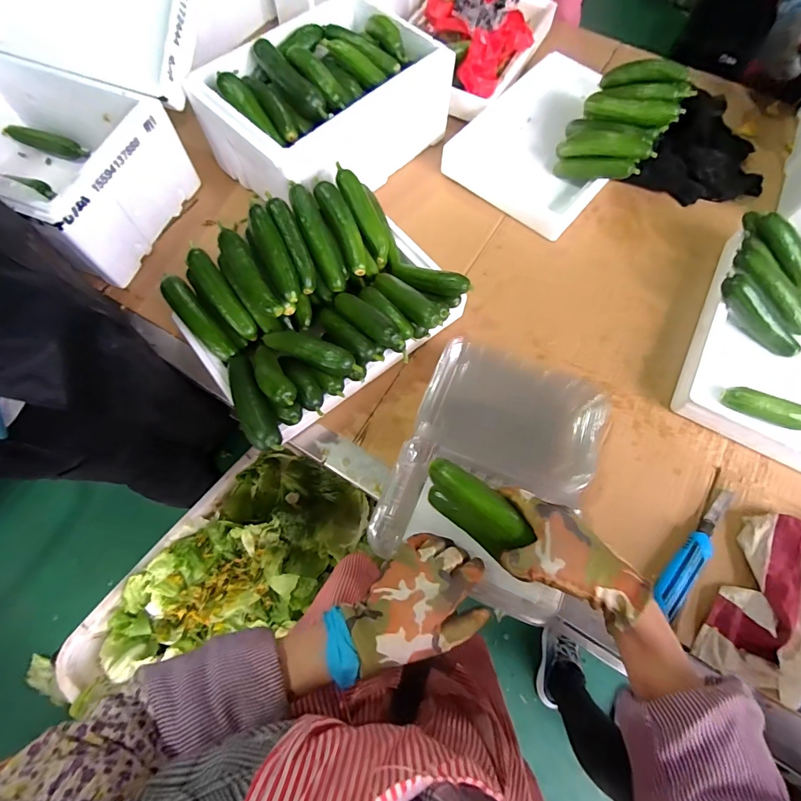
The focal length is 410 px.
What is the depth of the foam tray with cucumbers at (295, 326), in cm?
56.4
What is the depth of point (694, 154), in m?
0.680
